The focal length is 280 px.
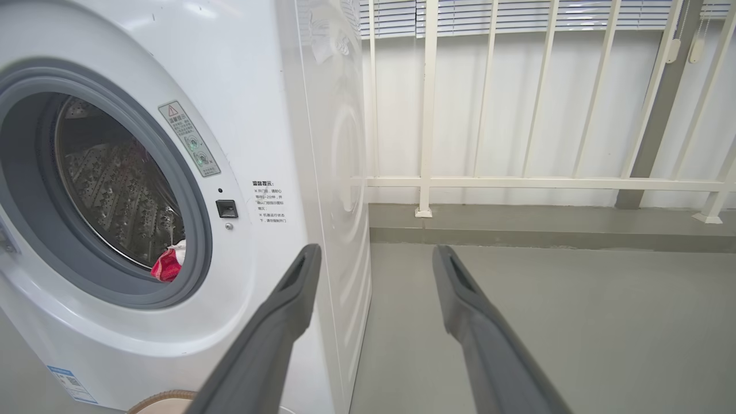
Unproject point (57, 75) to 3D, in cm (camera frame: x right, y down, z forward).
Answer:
(-33.7, -14.1, 28.5)

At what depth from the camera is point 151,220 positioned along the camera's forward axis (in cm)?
64.4

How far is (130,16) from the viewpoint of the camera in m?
0.238

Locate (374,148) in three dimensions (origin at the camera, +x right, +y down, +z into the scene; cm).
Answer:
(3.3, -23.0, 114.5)

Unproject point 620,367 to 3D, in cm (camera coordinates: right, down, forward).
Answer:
(56.1, 35.9, 58.4)

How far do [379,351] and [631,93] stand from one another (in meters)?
1.213

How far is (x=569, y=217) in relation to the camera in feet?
3.592

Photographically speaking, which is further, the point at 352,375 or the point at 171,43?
the point at 352,375

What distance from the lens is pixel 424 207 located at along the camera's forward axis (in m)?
1.142

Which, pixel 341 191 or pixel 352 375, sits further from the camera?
pixel 352 375

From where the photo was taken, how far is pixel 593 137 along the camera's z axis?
3.394ft

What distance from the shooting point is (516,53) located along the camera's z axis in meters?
0.970

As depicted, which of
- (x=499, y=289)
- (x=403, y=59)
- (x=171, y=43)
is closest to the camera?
(x=171, y=43)

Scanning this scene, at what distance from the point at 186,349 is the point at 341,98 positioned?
1.482 feet

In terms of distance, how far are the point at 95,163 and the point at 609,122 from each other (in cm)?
152.3

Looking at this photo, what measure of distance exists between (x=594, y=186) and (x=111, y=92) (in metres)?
1.362

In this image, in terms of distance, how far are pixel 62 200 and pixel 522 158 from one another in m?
1.314

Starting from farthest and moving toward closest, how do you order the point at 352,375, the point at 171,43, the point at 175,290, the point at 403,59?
the point at 403,59
the point at 352,375
the point at 175,290
the point at 171,43

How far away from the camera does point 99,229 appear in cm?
48.6

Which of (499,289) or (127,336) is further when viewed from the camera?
(499,289)

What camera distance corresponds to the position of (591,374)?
0.579 m

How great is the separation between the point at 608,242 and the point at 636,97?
0.528 meters

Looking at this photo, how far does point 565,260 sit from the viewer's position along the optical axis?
37.58 inches
